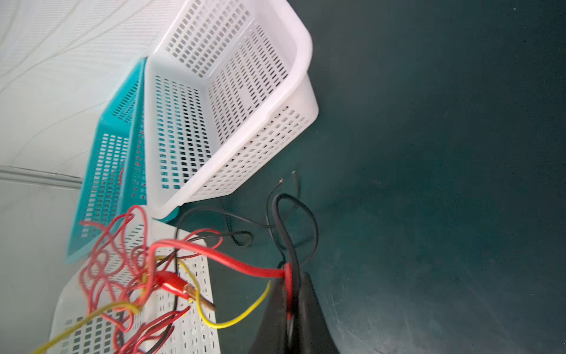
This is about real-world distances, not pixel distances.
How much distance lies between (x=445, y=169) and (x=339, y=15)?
0.240 metres

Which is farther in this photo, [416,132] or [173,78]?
[173,78]

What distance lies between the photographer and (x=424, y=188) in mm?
179

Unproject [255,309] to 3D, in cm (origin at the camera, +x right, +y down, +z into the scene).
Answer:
(-4.8, 16.6, 25.1)

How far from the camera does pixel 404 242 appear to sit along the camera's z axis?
0.179 m

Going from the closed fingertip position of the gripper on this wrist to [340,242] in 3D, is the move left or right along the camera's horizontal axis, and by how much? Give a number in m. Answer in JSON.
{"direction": "right", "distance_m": 0.052}

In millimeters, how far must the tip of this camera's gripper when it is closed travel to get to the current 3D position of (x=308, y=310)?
33

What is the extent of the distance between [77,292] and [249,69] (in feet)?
1.638

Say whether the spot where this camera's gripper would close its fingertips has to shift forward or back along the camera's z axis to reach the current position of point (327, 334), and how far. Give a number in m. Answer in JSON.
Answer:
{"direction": "back", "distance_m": 0.039}

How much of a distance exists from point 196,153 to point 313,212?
0.743 ft

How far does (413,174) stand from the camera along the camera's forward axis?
0.187 metres

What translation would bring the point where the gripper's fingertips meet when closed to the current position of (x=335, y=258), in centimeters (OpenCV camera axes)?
(4.6, 3.7, 11.7)

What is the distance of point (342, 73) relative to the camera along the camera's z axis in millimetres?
256

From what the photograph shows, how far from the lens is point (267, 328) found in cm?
6.0

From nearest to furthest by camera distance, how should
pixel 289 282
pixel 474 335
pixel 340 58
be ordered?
pixel 289 282
pixel 474 335
pixel 340 58

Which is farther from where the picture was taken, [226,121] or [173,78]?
[173,78]

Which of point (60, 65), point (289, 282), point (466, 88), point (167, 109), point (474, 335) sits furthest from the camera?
point (60, 65)

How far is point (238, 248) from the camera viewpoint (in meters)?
0.292

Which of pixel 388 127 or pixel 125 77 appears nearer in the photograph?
pixel 388 127

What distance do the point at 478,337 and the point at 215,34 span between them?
52.7cm

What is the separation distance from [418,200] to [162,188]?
0.994 feet

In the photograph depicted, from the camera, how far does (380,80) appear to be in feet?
0.741

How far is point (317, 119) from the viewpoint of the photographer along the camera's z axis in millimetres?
262

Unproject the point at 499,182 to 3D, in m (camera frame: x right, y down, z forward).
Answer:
(0.160, 0.009, 0.152)

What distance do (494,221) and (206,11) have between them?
49.3cm

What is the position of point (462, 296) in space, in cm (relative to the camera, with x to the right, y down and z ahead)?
(12.9, 9.0, 15.0)

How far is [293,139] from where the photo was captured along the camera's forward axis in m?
0.266
